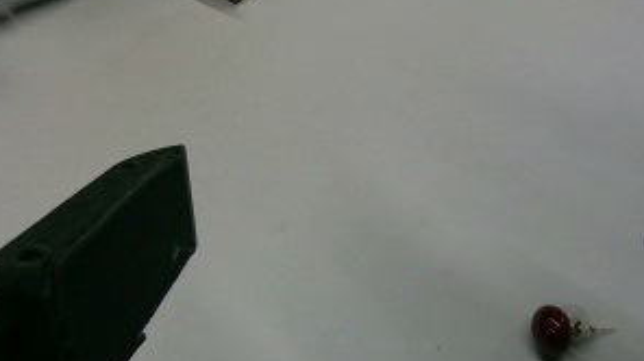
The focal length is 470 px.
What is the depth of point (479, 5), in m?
0.217
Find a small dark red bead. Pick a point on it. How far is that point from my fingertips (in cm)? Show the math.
Where the fingertips would meet: at (412, 155), depth ≈ 11.2 cm
Small dark red bead: at (551, 327), depth ≈ 11.4 cm
Forward = object depth - fingertip depth = 11.4 - 11.2 = 0.2 cm
Right of the fingertips ≈ 3.4 cm
Down from the fingertips ≈ 4.2 cm
Total distance = √(forward² + right² + down²) = √(0.2² + 3.4² + 4.2²) = 5.4 cm
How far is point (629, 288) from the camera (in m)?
0.124
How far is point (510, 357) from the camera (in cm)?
11.8
